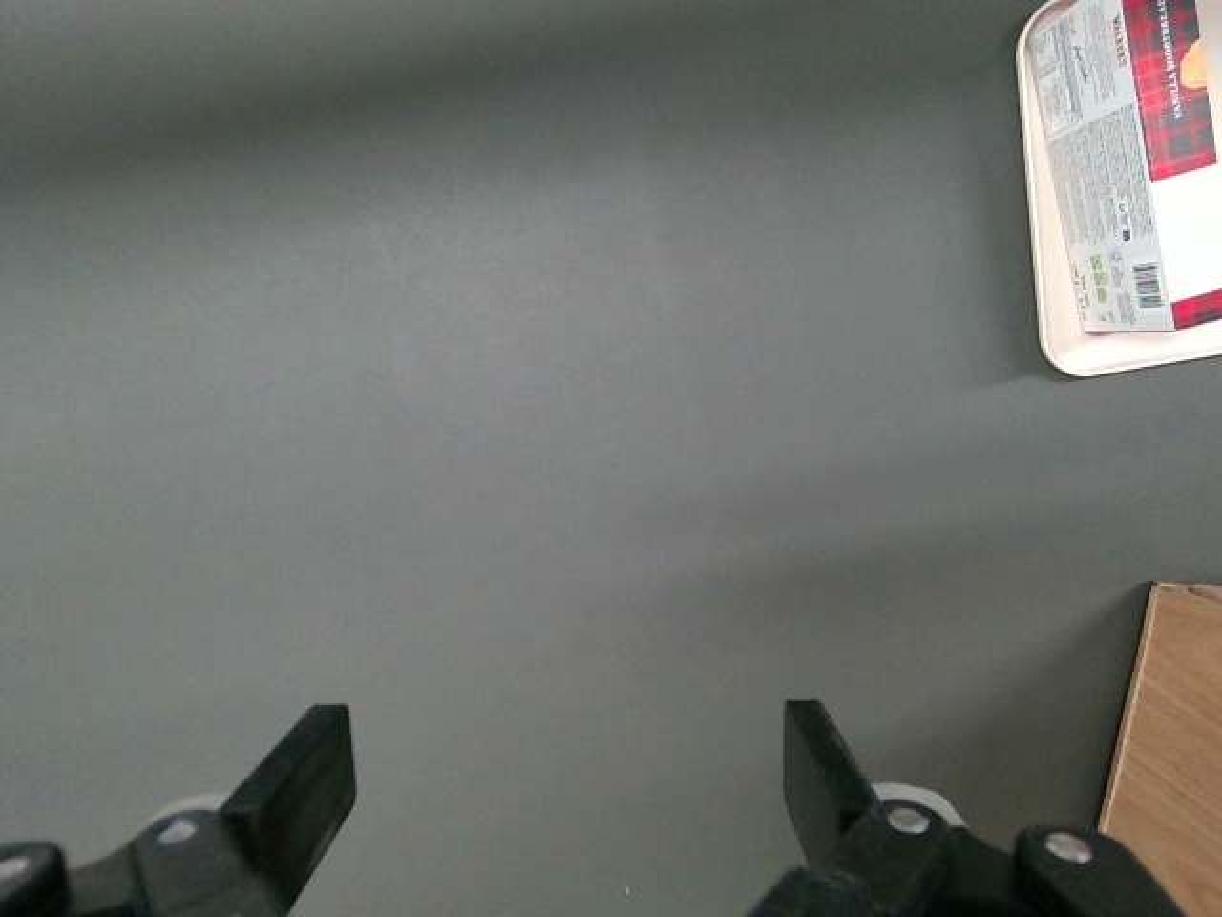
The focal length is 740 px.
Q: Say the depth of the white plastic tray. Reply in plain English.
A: About 52.7 cm from the camera.
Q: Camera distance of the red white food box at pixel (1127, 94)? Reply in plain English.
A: It's roughly 43.2 cm from the lens.
